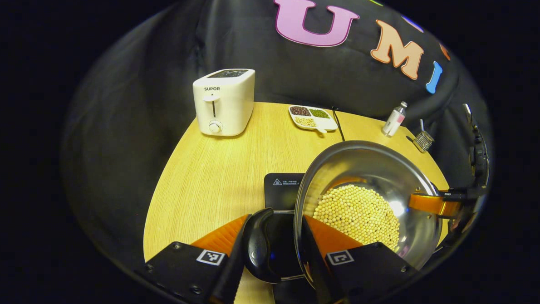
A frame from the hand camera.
Tell me the distance from the viewpoint to the spot at pixel (x=254, y=146). 35.0 cm.
Which one is closer to the lens, the spot at pixel (x=323, y=236) or the spot at pixel (x=179, y=100), in this image? The spot at pixel (x=323, y=236).
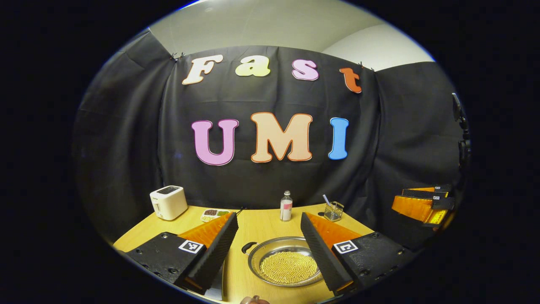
Tell me the distance from the viewpoint to the spot at pixel (x=179, y=167). 74.3 cm.
